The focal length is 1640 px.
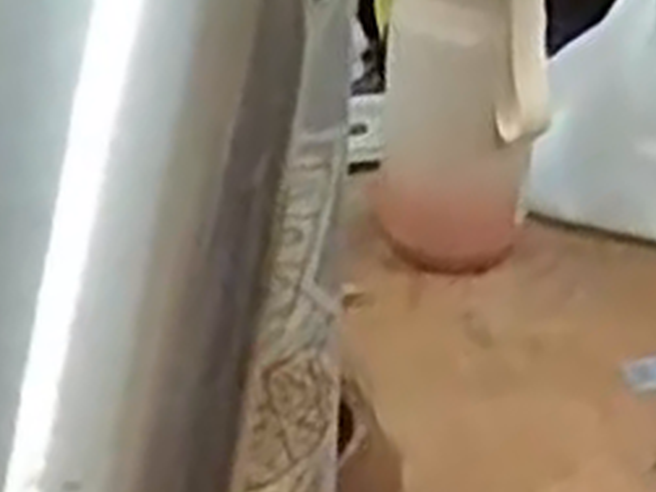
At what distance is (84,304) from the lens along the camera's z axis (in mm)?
112

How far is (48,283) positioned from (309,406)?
127mm

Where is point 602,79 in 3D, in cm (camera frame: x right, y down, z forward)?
(14.0, -8.5, 83.3)

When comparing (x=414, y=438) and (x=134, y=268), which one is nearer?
(x=134, y=268)

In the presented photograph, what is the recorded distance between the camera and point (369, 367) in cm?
73.5

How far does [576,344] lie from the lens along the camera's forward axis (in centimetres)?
75.3

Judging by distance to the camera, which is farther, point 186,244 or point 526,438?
point 526,438

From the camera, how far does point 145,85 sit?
4.48 inches

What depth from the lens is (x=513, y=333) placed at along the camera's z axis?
760mm

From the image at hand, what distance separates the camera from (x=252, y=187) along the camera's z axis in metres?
0.12

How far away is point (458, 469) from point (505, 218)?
152mm

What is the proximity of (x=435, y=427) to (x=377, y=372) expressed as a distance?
0.146 ft

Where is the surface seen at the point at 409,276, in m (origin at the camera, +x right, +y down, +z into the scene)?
(0.040, 0.015, 0.804)

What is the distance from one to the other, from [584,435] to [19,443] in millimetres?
610

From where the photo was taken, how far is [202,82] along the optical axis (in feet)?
0.39

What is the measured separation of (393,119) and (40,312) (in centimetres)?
67.7

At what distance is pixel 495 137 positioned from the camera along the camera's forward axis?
0.75m

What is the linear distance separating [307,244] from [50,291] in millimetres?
110

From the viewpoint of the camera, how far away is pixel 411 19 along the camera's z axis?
0.75 metres

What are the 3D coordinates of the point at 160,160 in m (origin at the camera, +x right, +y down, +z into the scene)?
(-0.011, -0.006, 0.114)
